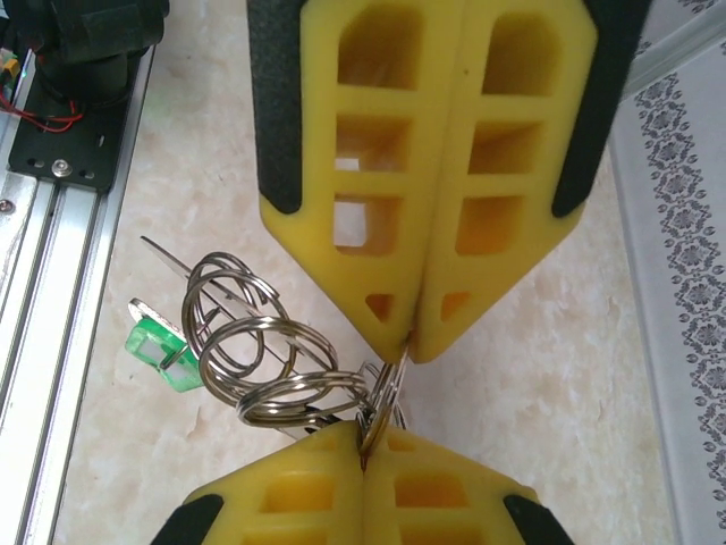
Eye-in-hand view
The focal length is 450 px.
What's the distance from my viewpoint to the point at (169, 299)? -> I'd say 373mm.
What's the distance from my viewpoint to the point at (77, 126)? -> I'd say 367mm.
What's the distance from my viewpoint to the point at (680, 95)? -> I'd say 716mm.
